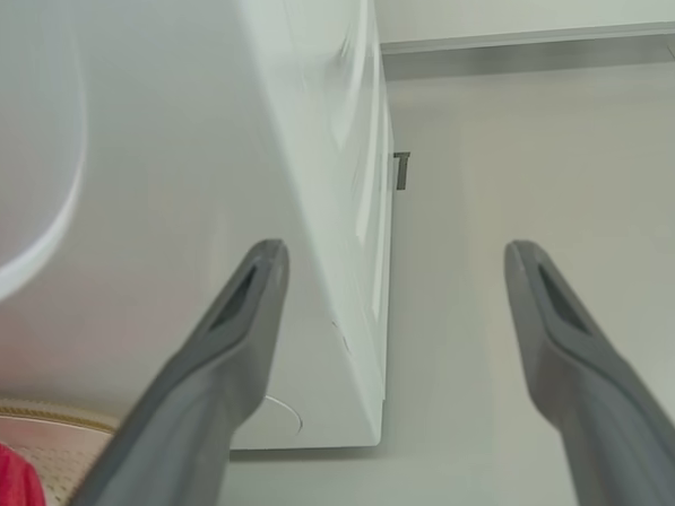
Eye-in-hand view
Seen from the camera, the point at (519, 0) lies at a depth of 777 mm.
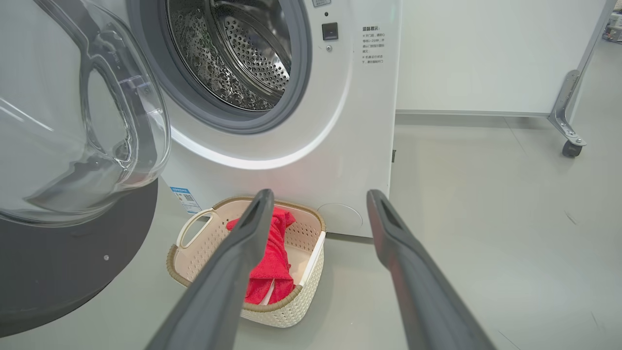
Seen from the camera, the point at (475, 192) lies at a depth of 668 mm.
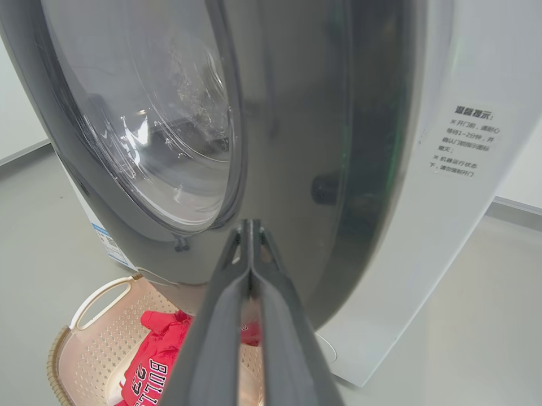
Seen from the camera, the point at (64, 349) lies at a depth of 305 mm.
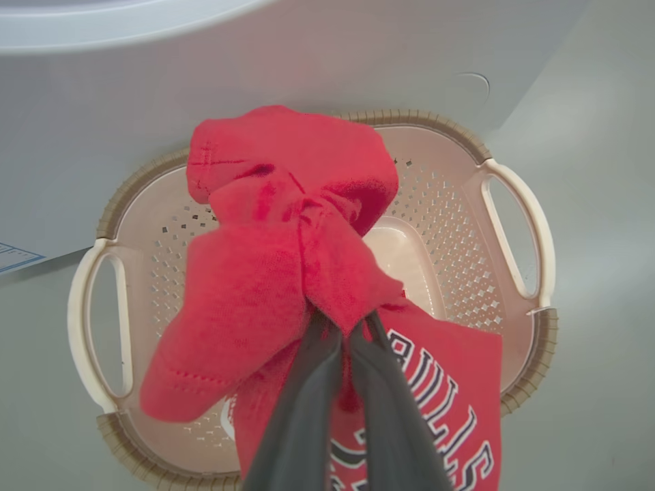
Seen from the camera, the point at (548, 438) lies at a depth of 330 mm.
